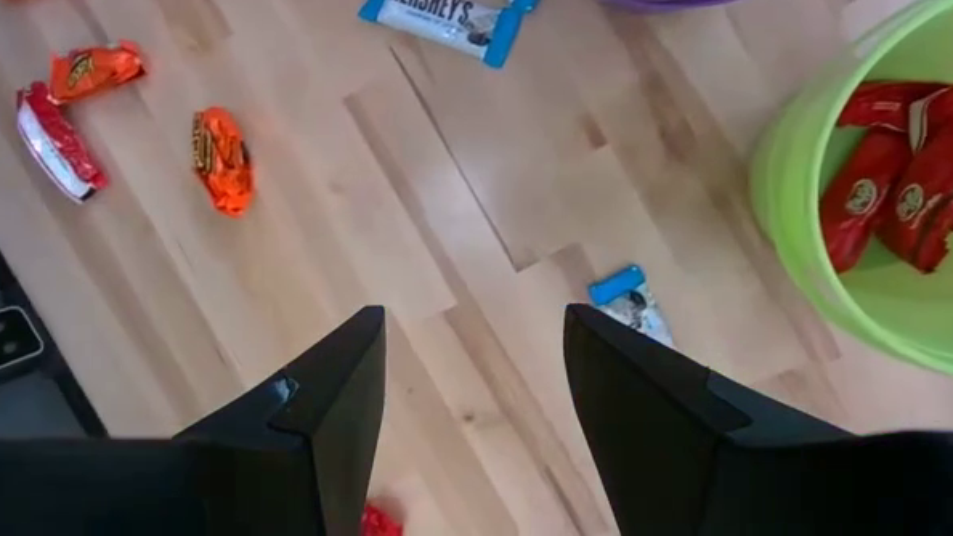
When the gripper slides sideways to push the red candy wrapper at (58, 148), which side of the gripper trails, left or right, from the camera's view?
right
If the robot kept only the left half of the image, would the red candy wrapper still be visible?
yes
